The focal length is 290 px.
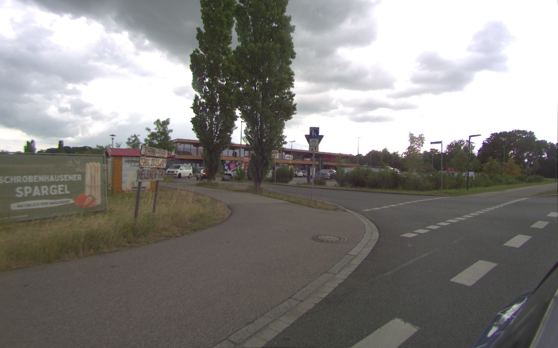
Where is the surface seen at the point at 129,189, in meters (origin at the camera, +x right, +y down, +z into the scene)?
(-7.67, 0.95, 15.14)

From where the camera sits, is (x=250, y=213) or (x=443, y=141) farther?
(x=443, y=141)

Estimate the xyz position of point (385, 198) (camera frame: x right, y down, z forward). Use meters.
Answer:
(5.73, 1.39, 15.01)

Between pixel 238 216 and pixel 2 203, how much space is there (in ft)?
20.0

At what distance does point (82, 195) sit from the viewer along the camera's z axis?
29.9 feet

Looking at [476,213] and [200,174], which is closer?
[476,213]

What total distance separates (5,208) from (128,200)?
17.4 ft

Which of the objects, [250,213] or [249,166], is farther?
[249,166]

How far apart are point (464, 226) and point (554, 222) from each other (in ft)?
10.3

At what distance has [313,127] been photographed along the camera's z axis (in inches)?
490

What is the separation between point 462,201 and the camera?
537 inches

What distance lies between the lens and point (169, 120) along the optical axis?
34.2m

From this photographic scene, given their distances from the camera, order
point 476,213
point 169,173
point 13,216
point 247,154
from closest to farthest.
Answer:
point 13,216, point 476,213, point 247,154, point 169,173

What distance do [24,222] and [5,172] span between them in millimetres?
1357

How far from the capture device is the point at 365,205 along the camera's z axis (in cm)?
1247

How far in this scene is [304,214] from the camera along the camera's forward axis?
30.5 ft

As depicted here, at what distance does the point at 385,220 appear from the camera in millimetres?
8558

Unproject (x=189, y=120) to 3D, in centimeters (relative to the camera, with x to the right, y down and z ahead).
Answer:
(-693, -392, 2334)

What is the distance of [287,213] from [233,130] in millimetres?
16160

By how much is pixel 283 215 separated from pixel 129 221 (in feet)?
14.1

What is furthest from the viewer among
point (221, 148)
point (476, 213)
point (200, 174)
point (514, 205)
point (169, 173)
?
point (200, 174)

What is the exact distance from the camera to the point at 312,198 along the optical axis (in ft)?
46.2

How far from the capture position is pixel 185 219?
7.62m
